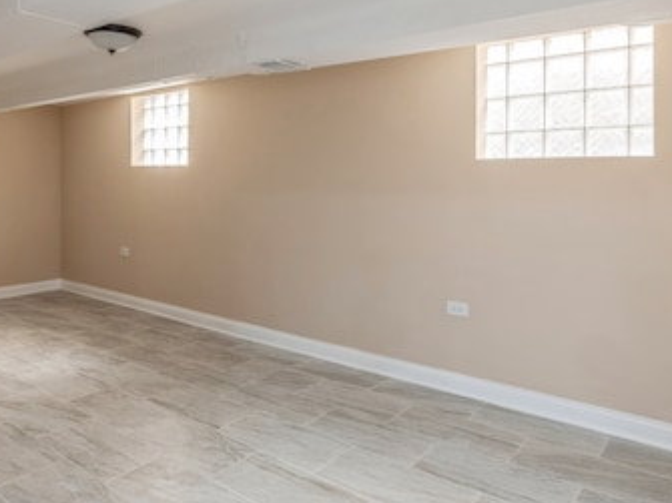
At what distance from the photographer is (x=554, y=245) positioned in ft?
11.4

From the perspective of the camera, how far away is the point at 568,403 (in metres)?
3.54

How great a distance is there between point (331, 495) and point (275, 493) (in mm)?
269

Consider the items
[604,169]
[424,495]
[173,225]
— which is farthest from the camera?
[173,225]

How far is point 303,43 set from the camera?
329 centimetres

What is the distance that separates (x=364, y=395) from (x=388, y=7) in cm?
258

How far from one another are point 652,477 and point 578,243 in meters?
1.28

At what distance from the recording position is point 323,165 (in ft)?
14.5

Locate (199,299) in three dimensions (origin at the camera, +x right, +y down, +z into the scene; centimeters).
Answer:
(-144, 48, 547)

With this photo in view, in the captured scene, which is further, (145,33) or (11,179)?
(11,179)

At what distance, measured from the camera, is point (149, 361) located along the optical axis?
14.5ft

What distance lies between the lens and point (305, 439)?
3.23 metres

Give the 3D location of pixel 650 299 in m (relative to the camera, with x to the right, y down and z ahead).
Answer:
(1.78, 0.25, 3.23)

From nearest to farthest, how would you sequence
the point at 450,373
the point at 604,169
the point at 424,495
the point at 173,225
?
1. the point at 424,495
2. the point at 604,169
3. the point at 450,373
4. the point at 173,225

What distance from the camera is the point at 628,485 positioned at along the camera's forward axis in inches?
113

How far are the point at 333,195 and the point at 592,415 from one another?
7.64ft

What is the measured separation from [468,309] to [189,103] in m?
3.47

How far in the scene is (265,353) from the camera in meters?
4.70

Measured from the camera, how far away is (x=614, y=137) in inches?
130

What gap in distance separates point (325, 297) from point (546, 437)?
1915mm

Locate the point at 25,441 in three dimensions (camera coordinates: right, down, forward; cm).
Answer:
(-178, 107, 302)

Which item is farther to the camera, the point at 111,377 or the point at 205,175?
the point at 205,175

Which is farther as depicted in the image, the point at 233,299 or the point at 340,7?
the point at 233,299
